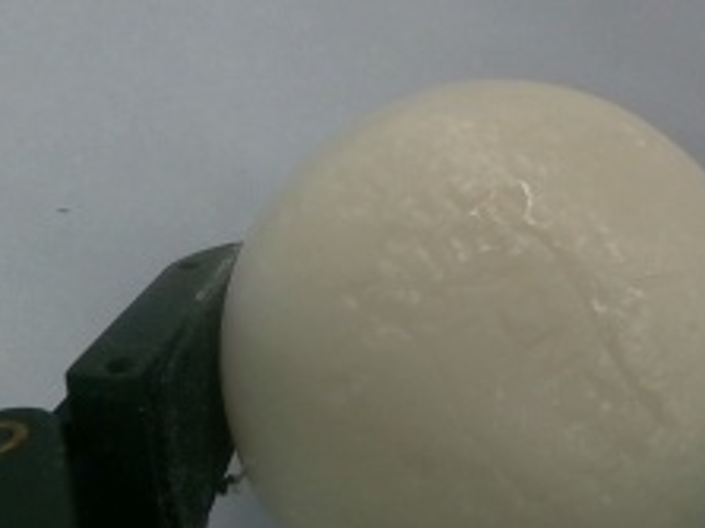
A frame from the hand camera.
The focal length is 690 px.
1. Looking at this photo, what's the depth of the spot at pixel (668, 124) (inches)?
4.2
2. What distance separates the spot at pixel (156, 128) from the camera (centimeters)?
12.1
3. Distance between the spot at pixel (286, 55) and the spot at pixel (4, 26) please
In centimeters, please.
5.1
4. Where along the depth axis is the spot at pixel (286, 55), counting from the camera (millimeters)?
119
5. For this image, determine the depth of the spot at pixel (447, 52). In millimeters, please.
115
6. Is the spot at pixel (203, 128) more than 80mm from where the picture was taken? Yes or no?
Yes.
